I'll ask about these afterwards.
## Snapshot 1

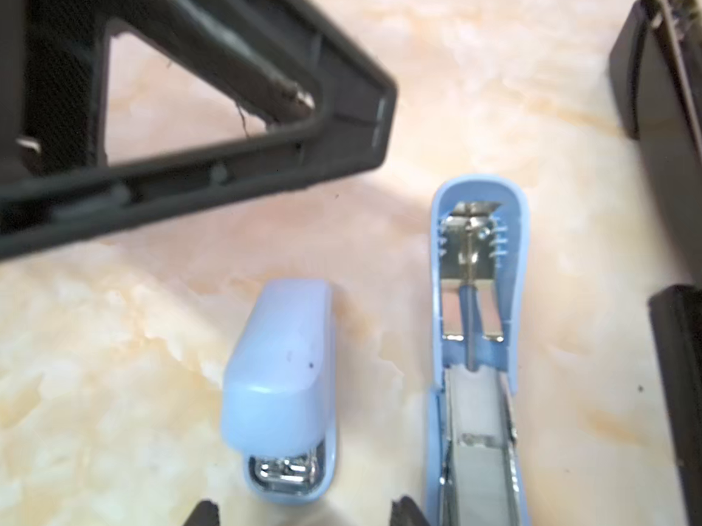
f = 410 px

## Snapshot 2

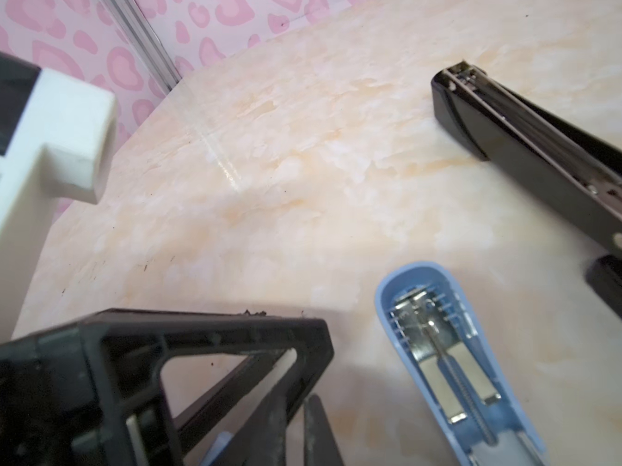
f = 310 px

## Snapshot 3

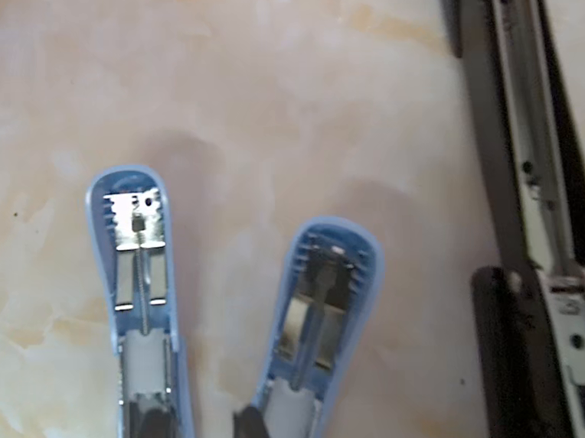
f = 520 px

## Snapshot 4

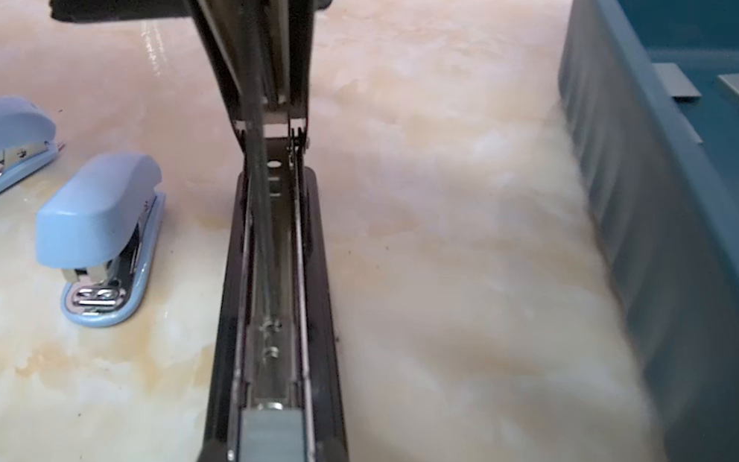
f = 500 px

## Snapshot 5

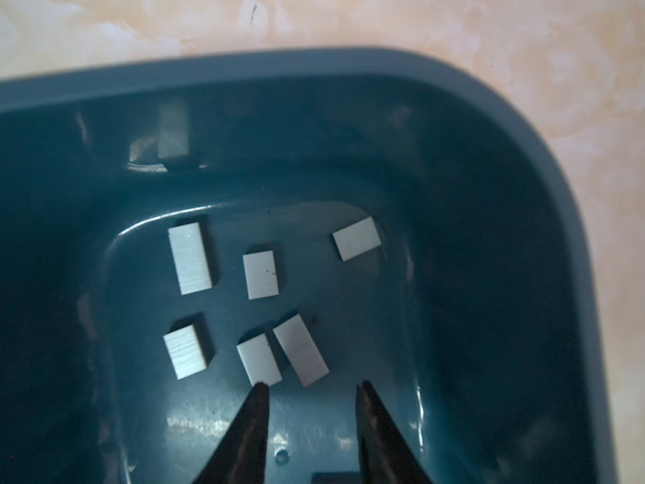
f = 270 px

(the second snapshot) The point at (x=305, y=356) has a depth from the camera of 11.1 centimetres.
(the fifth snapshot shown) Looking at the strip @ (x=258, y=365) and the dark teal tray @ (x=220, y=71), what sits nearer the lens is the dark teal tray.
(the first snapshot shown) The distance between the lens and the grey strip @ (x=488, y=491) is 10.6 centimetres.
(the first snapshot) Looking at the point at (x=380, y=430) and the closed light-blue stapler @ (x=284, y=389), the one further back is the point at (x=380, y=430).
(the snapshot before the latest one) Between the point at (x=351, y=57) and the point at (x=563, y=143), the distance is 11.3 centimetres.
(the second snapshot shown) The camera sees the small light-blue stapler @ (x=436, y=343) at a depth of 10.5 centimetres.
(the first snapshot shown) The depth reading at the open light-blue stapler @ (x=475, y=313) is 12.7 centimetres.
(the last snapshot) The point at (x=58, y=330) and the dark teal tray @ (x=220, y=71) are 10.4 centimetres apart.
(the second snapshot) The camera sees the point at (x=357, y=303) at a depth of 15.5 centimetres.
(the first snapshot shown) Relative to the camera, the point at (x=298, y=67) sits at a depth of 6.9 centimetres.
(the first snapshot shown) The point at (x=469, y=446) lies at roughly 11.2 centimetres from the camera.
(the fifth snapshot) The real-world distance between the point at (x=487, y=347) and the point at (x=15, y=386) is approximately 14.7 centimetres.
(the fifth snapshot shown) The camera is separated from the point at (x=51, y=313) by 9.0 centimetres.
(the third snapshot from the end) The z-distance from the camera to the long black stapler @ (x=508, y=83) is 17.8 centimetres.
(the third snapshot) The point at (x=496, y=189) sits 18.2 centimetres from the camera.
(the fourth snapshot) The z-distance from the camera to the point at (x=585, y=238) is 19.2 centimetres.
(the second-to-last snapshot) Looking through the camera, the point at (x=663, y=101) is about 12.8 centimetres away.
